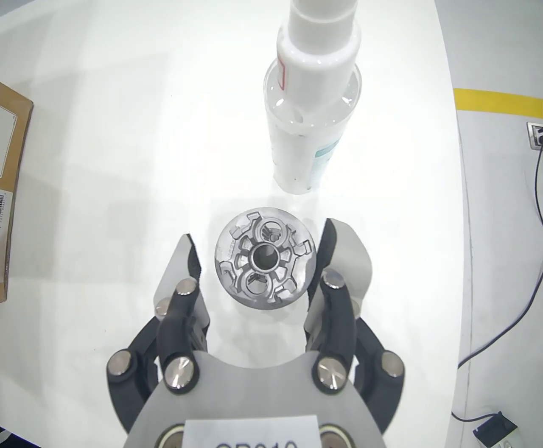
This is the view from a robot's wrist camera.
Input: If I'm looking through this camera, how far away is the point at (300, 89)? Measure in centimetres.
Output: 6.5 cm
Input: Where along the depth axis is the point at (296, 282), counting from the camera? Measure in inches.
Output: 4.4 in
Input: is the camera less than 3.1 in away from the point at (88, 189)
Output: no
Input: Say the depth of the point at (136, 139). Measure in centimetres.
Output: 19.2 cm
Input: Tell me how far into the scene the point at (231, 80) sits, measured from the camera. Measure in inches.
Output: 7.4 in
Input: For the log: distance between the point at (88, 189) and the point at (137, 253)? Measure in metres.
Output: 0.085 m
